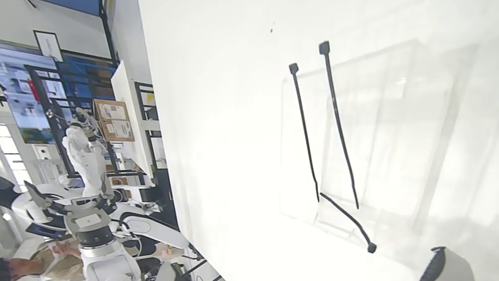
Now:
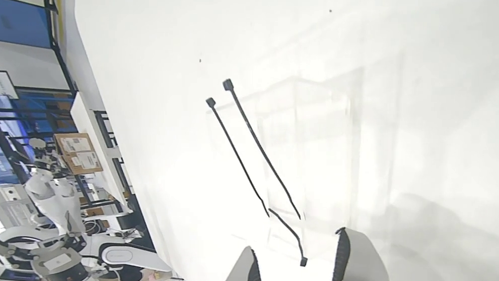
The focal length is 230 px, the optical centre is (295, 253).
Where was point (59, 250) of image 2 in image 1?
[91, 210]
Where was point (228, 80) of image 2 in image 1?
[326, 43]
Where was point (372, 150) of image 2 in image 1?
[468, 138]
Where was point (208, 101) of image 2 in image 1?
[291, 66]
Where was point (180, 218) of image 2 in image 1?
[212, 194]
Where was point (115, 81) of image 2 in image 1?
[169, 49]
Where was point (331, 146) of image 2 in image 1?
[415, 130]
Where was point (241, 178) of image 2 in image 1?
[294, 159]
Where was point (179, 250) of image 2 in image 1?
[204, 228]
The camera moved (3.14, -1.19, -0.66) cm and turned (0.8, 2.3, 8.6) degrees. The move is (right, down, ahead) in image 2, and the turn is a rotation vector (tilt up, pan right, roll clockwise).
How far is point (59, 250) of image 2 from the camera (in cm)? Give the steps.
In image 1: (91, 210)
Lens distortion: too large to triangulate
Depth ≈ 47.0 cm
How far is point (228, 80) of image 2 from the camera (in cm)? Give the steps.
In image 1: (326, 43)
Lens distortion: small
Corrected for the turn = (326, 43) rotated by (-0.8, -2.3, -8.6) degrees = (285, 48)
Shift in x = 285 − 228 = 57 px
Pixels from centre = 285 − 295 = -10 px
Depth = (focal length × move right − pixels from centre × move ahead) ÷ shift = (230 × 3.14 − (-10) × (-0.66)) ÷ 57 = (722.2 − 6.6) ÷ 57 = 715.6 ÷ 57 = 12.6 cm
